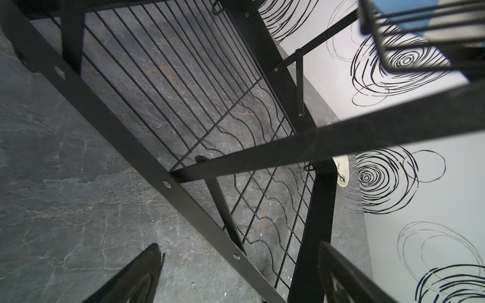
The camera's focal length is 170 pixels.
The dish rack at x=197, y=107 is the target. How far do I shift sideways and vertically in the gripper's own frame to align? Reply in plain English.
To center the dish rack at x=197, y=107 on the tool axis, the gripper moves 0.057 m to the left and 0.035 m up.

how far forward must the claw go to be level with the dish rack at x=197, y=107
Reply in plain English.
The fingertips would come level with the dish rack at x=197, y=107 after a forward move of 0.177 m.

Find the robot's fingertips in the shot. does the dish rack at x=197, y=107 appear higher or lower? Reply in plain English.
The dish rack at x=197, y=107 is higher in the shot.

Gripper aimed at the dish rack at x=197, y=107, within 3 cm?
No.

